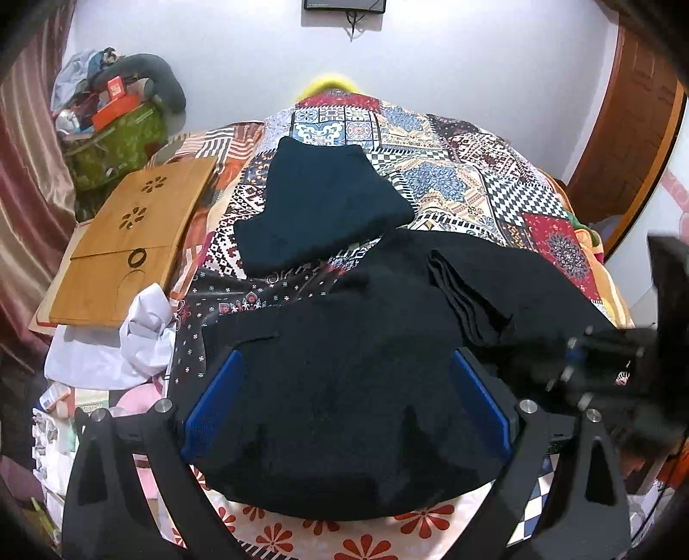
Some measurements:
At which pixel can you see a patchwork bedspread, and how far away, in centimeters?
column 452, row 181, 40.9cm

